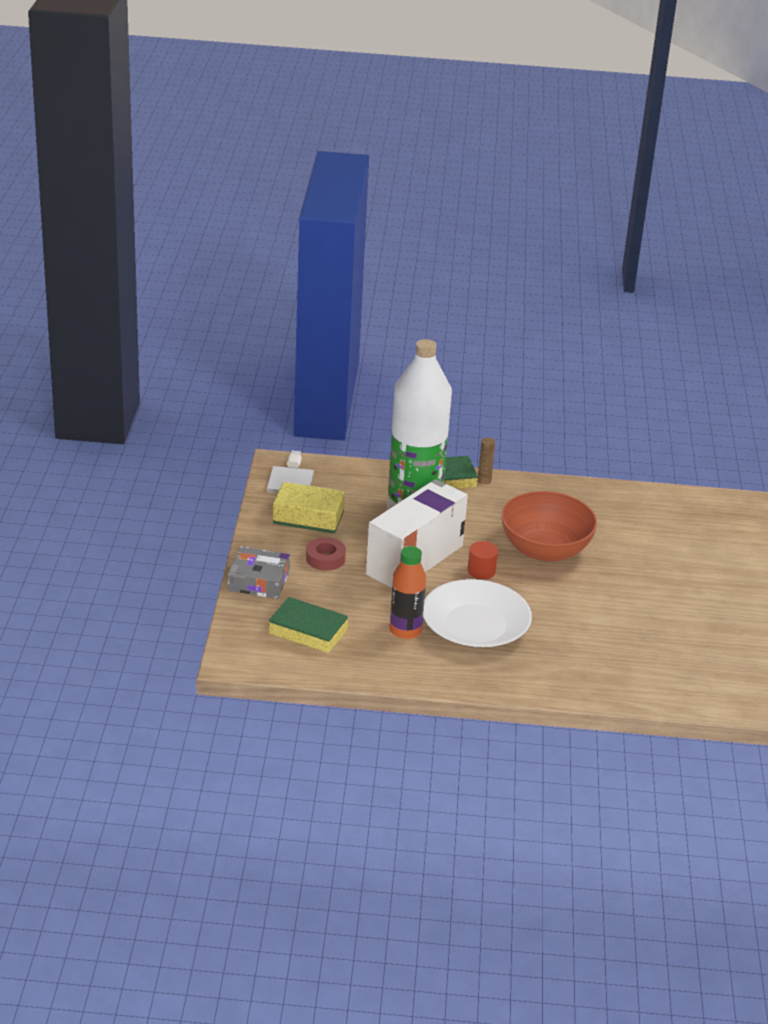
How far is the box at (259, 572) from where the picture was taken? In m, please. 2.63
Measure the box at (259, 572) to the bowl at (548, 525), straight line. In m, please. 0.49
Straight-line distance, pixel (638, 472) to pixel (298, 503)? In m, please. 1.93
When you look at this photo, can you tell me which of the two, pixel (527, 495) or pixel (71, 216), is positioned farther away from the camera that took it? pixel (71, 216)
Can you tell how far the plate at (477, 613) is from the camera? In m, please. 2.62
